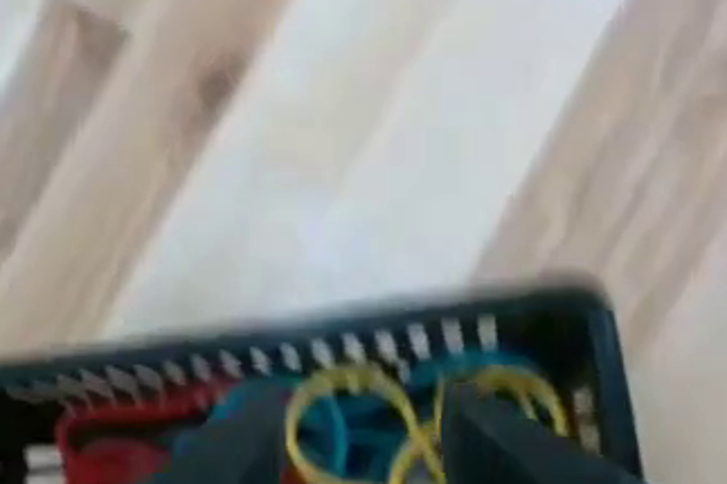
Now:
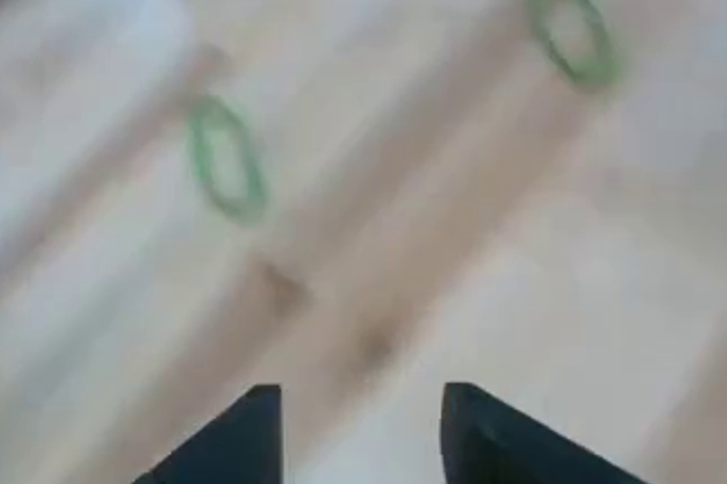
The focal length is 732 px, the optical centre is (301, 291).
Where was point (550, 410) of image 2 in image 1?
[422, 126]
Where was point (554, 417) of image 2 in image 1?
[428, 133]
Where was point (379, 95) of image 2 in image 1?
out of view
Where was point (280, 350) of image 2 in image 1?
[102, 108]
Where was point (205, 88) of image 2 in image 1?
out of view
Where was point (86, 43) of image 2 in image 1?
out of view
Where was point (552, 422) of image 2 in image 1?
[425, 139]
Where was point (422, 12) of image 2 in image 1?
out of view
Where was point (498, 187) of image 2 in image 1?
out of view
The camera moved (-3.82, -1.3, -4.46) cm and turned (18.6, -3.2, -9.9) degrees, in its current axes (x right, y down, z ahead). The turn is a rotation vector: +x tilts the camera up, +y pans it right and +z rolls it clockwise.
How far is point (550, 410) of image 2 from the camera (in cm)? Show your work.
Same point in image 1: (422, 126)
Lens distortion: small
Without the rotation = (422, 126) rotated by (-18.6, 3.2, 9.9) degrees = (468, 392)
Disparity in x = 468 − 550 = -82 px
Pixels from centre = 468 − 301 = 167 px
Depth = (focal length × move right − pixels from centre × move ahead) / disparity = (732 × (-3.82) − 167 × (-4.46)) / (-82) = (-2796.24 − (-744.82)) / (-82) = -2051.42 / (-82) = 25.0 cm
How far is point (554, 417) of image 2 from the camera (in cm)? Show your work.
Same point in image 1: (428, 133)
Lens distortion: small
Without the rotation = (428, 133) rotated by (-18.6, 3.2, 9.9) degrees = (474, 400)
Disparity in x = 474 − 554 = -80 px
Pixels from centre = 474 − 301 = 173 px
Depth = (focal length × move right − pixels from centre × move ahead) / disparity = (732 × (-3.82) − 173 × (-4.46)) / (-80) = (-2796.24 − (-771.58)) / (-80) = -2024.66 / (-80) = 25.3 cm
